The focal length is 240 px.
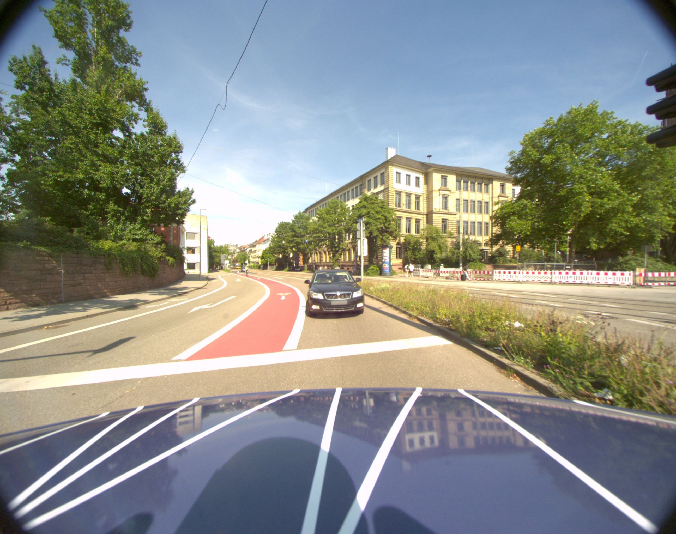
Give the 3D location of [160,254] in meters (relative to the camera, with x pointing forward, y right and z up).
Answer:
(18.42, -13.90, 1.20)

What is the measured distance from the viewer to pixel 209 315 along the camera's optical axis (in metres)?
8.75

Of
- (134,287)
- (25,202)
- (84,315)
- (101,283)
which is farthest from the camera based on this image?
(25,202)

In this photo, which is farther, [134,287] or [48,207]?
[48,207]

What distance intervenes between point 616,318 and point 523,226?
93.0 ft

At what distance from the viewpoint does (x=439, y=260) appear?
36522mm

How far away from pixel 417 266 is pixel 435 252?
4099 mm

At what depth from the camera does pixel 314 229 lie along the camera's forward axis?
45.7 meters

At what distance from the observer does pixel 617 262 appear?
96.6 feet

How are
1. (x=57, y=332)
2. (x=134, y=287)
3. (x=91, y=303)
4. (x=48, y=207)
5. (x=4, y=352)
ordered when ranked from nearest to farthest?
(x=4, y=352)
(x=57, y=332)
(x=91, y=303)
(x=134, y=287)
(x=48, y=207)

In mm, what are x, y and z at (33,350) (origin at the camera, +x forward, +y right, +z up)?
(5343, -6878, -1825)

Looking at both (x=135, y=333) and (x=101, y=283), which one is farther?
(x=101, y=283)

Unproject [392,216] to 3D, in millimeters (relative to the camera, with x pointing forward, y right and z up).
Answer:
(33691, 7572, 7537)

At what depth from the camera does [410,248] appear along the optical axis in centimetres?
4152

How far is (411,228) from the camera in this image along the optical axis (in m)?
44.1

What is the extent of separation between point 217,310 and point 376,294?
6798 millimetres

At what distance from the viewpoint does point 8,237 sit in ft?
31.8

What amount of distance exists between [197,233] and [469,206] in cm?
6002

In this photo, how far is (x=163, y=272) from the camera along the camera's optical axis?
64.6 ft

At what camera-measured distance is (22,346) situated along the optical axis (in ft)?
18.7

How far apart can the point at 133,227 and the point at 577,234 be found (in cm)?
4643

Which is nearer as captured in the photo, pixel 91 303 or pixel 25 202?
pixel 91 303

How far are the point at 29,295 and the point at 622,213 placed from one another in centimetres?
4657
